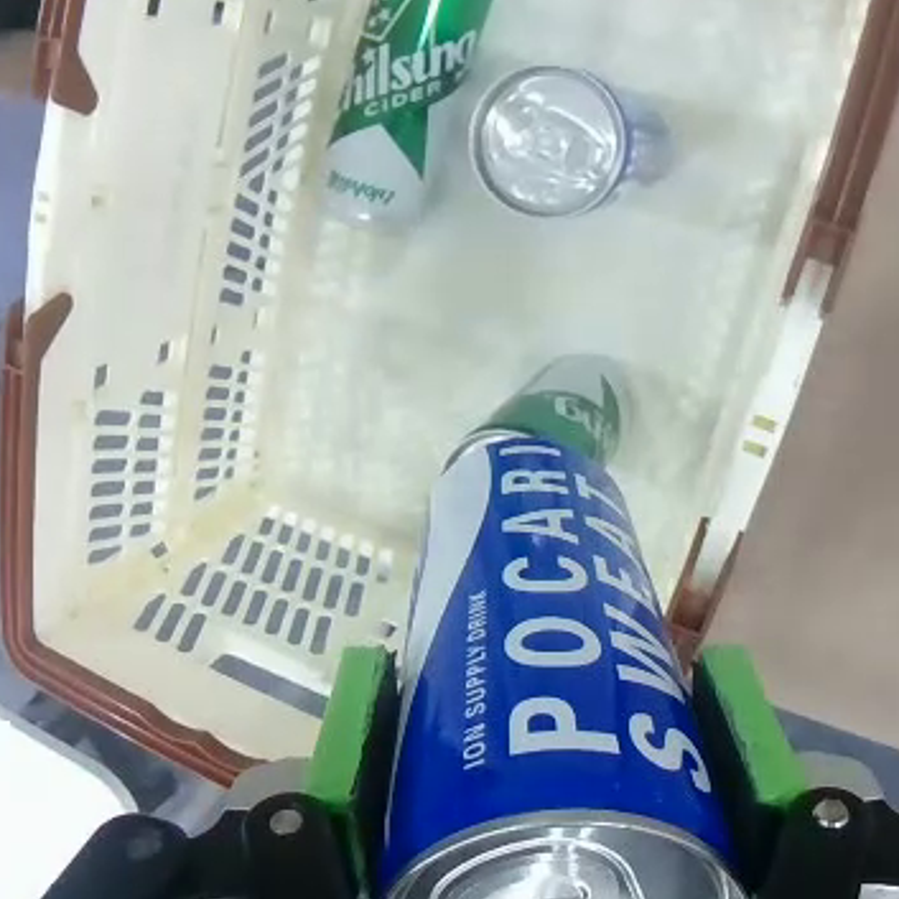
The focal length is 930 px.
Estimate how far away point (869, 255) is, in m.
0.390
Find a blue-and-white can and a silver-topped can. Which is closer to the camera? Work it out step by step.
Blue-and-white can: at (559, 849), depth ≈ 9.9 cm
Silver-topped can: at (559, 141), depth ≈ 29.0 cm
Comparison: 9.9 < 29.0
Closer to the camera: blue-and-white can
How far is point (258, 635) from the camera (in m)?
0.398
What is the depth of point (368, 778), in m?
0.115
